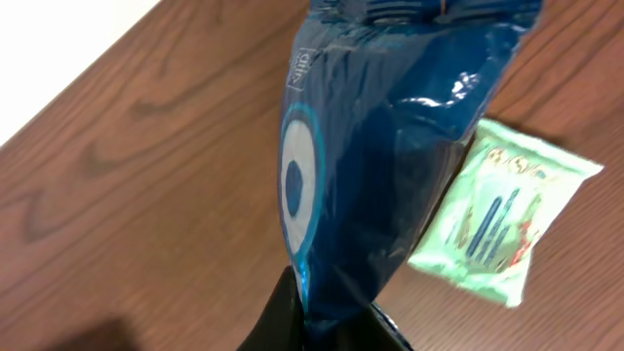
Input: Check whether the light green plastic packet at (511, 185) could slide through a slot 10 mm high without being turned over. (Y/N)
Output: N
